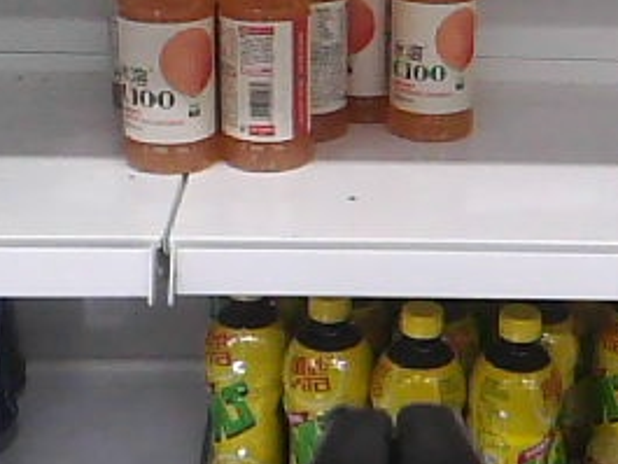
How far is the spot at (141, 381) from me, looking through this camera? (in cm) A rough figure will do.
That's 111 centimetres.
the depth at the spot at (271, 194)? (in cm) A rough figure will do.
Roughly 76 centimetres from the viewpoint.
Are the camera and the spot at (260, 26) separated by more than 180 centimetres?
Nope.
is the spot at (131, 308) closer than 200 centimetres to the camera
Yep.
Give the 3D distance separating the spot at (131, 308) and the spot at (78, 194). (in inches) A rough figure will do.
That's roughly 15 inches.
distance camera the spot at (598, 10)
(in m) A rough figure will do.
That's 0.98 metres.
